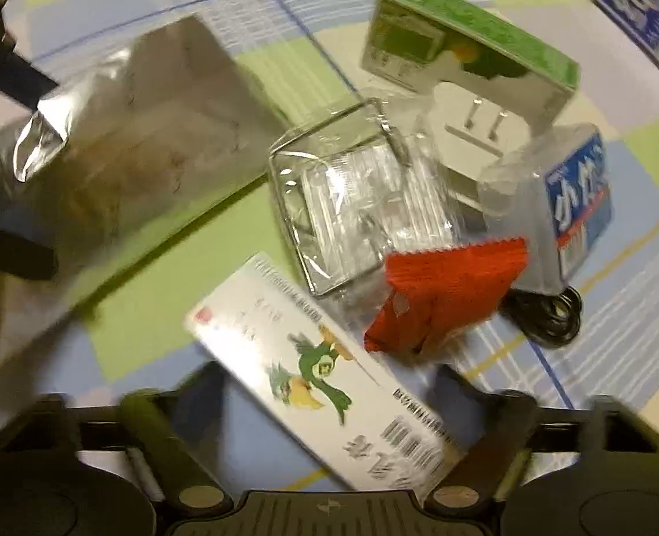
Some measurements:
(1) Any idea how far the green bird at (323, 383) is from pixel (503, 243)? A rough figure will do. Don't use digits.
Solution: Seven centimetres.
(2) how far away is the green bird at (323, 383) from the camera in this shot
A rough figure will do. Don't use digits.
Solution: Fourteen centimetres.
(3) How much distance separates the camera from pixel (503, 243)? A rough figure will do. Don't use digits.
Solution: Thirteen centimetres.
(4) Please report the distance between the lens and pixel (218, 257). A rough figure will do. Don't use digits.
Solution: Seventeen centimetres.
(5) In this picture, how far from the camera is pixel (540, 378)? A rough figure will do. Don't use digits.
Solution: Seventeen centimetres.
